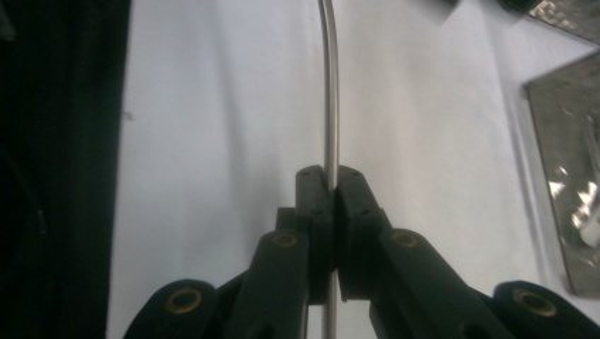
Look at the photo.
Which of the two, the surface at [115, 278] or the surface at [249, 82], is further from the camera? the surface at [249, 82]
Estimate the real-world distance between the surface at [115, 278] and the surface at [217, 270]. 32 millimeters
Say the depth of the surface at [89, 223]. 103 millimeters
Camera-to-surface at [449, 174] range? 173 millimeters
